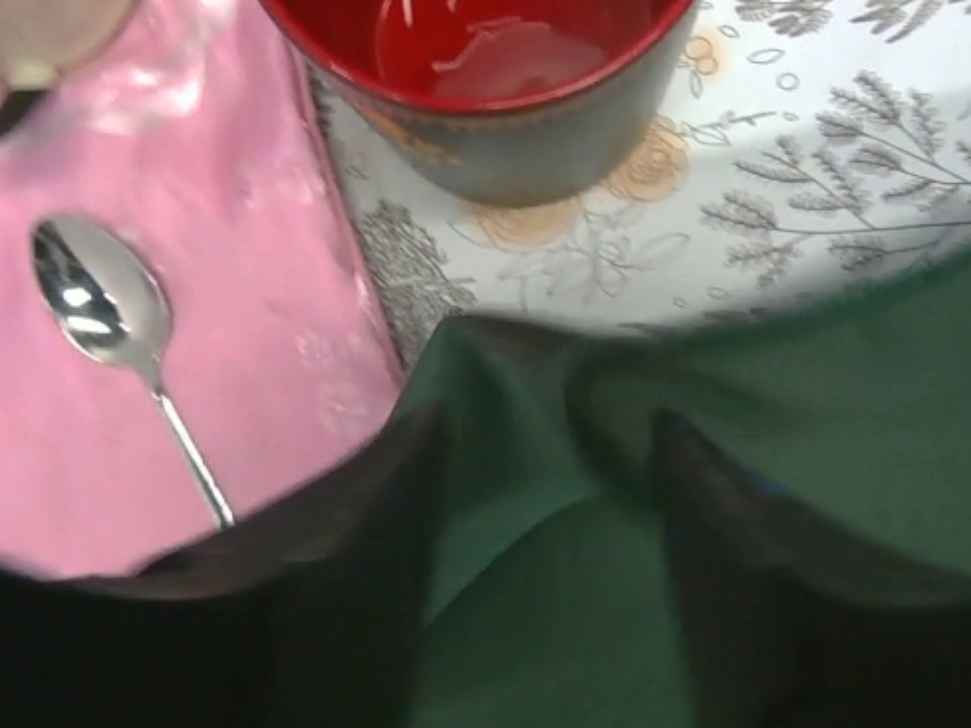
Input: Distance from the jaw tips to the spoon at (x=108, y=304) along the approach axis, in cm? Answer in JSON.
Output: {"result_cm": 8.1}
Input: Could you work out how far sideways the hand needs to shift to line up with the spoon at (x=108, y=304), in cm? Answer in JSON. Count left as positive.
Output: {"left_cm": 14.1}
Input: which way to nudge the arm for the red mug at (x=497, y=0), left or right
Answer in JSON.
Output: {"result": "left"}
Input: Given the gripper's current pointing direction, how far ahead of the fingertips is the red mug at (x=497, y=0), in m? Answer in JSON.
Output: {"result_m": 0.163}
